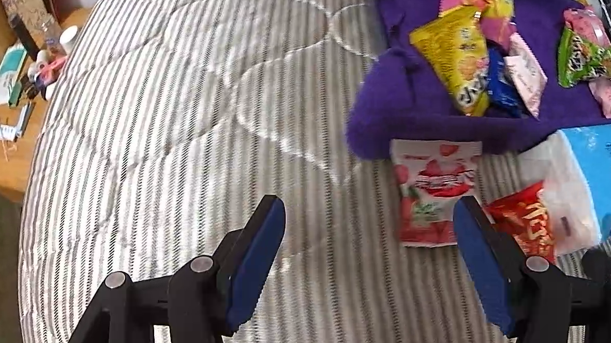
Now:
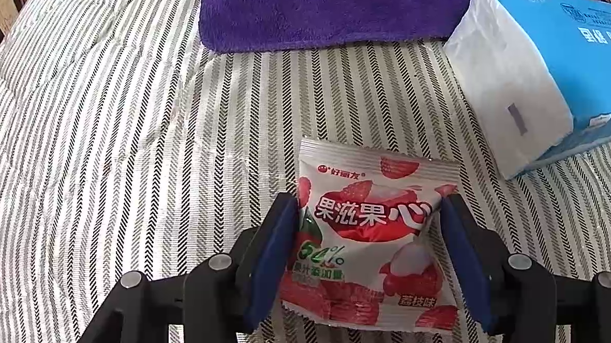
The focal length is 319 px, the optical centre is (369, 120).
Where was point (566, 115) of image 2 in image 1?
[597, 234]
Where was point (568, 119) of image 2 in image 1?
[598, 237]
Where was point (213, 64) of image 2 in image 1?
[361, 168]
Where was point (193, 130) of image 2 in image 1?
[357, 229]
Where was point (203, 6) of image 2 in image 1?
[355, 120]
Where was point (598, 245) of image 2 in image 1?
hidden
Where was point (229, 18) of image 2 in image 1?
[383, 137]
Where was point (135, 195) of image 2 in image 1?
[314, 283]
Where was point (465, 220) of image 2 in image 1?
on the gripper
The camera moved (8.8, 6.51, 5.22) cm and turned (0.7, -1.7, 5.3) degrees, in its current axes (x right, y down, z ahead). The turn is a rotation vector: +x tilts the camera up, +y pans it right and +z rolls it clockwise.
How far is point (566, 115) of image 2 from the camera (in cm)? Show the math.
Same point in image 1: (597, 234)
Lens distortion: too large to triangulate
Depth ~ 10.2 cm
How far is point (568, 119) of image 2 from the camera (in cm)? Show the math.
Same point in image 1: (598, 237)
Lens distortion: too large to triangulate
Depth ~ 10.2 cm
